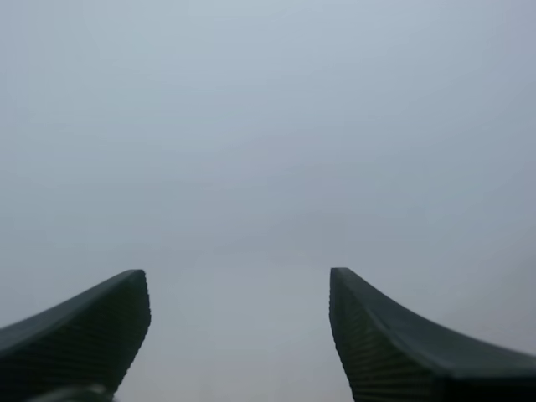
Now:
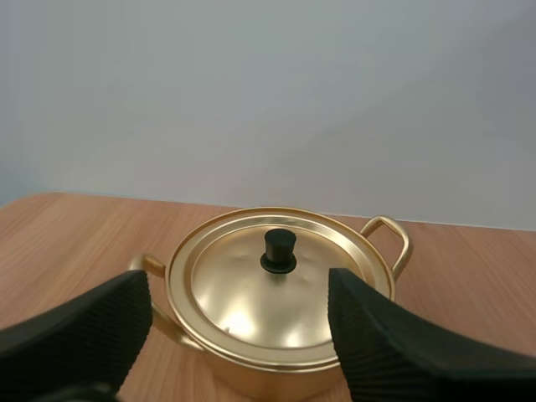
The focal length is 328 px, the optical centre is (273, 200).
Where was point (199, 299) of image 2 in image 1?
out of view
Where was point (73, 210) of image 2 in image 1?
out of view
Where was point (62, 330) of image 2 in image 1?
on the gripper
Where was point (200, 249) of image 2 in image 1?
out of view
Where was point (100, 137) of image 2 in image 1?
hidden
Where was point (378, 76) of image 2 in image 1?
[395, 291]
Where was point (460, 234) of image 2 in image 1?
out of view
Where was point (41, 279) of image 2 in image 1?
out of view
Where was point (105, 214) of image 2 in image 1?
out of view
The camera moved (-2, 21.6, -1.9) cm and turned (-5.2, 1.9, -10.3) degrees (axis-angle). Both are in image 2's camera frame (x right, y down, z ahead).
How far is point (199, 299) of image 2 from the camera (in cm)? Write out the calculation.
In image 1: out of view, so can't triangulate
Depth by eye ≈ 20.4 cm
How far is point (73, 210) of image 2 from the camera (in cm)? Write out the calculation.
In image 1: out of view, so can't triangulate
Depth by eye ≈ 41.5 cm
